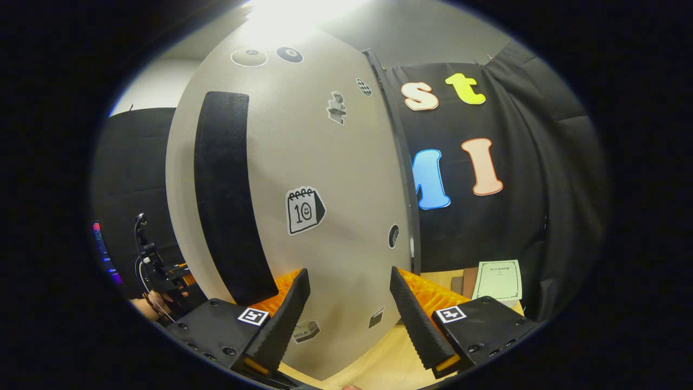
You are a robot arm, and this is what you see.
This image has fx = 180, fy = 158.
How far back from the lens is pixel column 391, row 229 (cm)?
26.0 cm.
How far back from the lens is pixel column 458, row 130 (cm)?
62.6 cm.
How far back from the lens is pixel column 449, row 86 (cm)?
61.7 cm.
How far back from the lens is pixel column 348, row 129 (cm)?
20.1 cm.
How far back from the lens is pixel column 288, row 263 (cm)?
12.9 cm.
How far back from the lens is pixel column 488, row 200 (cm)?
56.3 cm.
